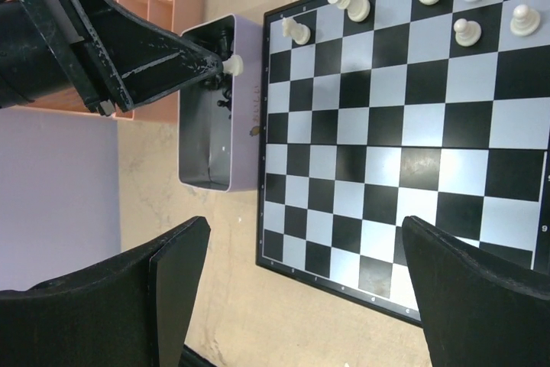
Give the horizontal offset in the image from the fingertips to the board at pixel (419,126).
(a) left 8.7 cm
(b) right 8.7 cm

(b)

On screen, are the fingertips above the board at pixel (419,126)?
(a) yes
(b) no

(b)

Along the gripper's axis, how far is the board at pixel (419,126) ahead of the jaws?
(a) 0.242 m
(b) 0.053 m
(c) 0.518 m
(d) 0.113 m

(d)

